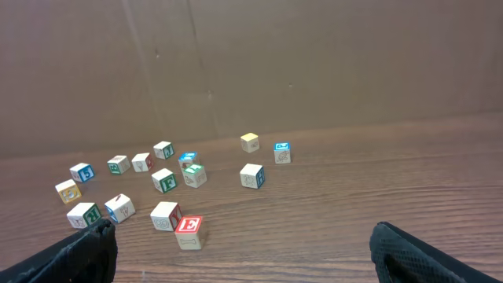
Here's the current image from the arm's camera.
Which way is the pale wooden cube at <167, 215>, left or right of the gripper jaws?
left
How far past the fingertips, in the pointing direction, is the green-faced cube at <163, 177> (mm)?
approximately 314 mm
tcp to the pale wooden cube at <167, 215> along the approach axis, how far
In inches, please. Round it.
approximately 8 in
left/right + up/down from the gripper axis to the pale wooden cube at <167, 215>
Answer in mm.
118 mm to the left / 175 mm down
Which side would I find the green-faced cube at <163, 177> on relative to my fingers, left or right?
left
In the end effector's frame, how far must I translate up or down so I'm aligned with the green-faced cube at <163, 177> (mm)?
178 mm down
